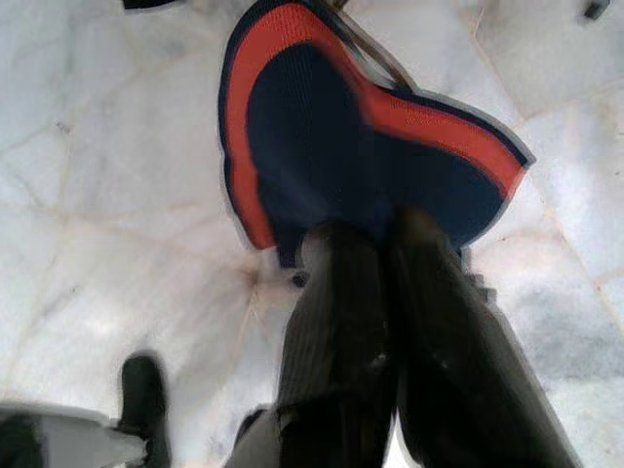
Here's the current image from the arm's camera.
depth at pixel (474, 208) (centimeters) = 13.8
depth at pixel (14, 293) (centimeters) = 66.2
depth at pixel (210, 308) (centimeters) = 63.2
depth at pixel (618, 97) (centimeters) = 62.6
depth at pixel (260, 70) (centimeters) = 11.2
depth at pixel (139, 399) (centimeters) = 57.8
